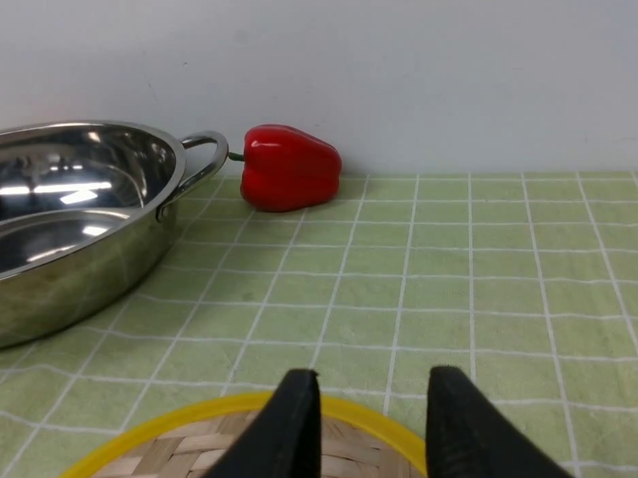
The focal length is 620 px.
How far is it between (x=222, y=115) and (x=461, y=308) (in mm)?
303

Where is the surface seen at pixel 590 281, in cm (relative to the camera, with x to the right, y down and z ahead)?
(17.7, 2.8, 39.7)

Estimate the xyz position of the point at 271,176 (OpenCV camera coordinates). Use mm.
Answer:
(-39, -51, 514)

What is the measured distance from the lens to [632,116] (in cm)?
50.2

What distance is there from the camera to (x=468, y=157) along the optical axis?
0.553m

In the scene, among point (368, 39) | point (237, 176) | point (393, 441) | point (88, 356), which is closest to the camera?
point (393, 441)

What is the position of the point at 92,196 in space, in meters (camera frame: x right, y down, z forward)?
(-0.197, -0.037, 0.552)

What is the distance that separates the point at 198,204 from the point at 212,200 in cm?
1.3

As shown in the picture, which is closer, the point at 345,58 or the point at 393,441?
the point at 393,441

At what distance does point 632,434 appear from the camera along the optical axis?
28.8 cm

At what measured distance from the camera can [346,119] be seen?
0.555 m

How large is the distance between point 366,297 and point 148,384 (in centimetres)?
14.7

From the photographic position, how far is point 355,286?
0.426m

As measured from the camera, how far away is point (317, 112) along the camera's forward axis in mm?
557

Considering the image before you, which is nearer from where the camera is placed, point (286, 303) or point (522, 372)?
point (522, 372)

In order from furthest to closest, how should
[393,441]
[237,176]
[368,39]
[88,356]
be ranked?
[237,176]
[368,39]
[88,356]
[393,441]

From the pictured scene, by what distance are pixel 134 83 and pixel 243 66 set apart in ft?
0.349

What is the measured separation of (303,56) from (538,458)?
0.486 metres

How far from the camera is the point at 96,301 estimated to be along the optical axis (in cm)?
41.7

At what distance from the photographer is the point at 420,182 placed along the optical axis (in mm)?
553

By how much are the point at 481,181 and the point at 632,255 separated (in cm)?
15.7

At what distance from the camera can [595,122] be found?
51.1 centimetres

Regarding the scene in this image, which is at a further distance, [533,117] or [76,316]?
[533,117]
